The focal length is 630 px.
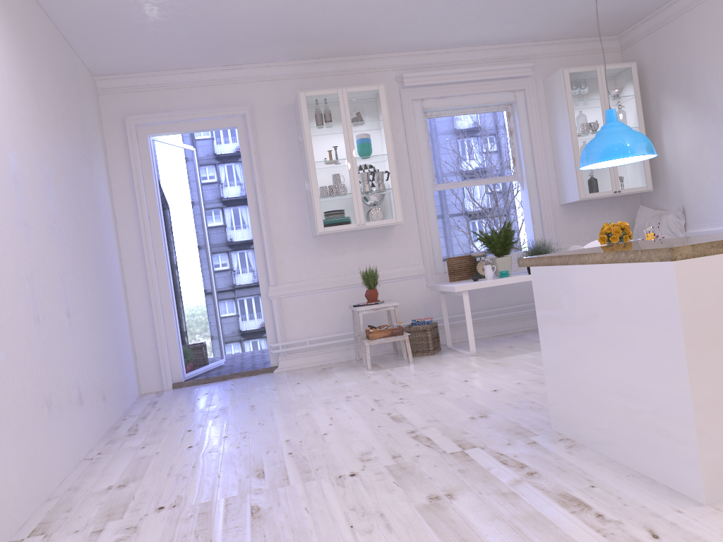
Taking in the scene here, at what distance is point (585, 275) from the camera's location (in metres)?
2.54

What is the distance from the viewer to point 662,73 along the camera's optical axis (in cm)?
613

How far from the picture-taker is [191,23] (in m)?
4.82

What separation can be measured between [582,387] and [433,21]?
3.89m

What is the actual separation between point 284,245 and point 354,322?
3.27ft

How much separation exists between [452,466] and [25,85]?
317 cm

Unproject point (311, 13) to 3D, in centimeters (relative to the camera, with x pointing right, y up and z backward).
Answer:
(-39, 204, -495)

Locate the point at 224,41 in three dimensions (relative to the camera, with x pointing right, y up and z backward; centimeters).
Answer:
(-115, 193, -529)

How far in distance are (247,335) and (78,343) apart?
5304mm

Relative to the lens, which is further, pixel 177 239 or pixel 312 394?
pixel 177 239

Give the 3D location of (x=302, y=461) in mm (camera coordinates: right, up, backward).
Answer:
(-291, -938, -3086)

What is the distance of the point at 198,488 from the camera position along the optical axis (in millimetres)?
2901

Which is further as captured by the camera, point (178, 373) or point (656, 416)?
point (178, 373)

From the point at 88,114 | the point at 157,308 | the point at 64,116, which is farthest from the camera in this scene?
the point at 157,308

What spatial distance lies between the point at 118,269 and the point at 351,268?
215cm

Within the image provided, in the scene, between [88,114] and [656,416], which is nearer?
[656,416]

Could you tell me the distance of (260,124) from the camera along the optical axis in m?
6.00

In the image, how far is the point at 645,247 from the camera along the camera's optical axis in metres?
2.31

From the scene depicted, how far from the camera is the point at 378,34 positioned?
5606mm

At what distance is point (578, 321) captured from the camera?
265 cm

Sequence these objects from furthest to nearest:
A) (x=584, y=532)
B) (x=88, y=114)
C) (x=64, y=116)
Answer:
(x=88, y=114) → (x=64, y=116) → (x=584, y=532)

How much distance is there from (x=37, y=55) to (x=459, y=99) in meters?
3.93

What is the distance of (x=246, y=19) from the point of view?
16.0 ft
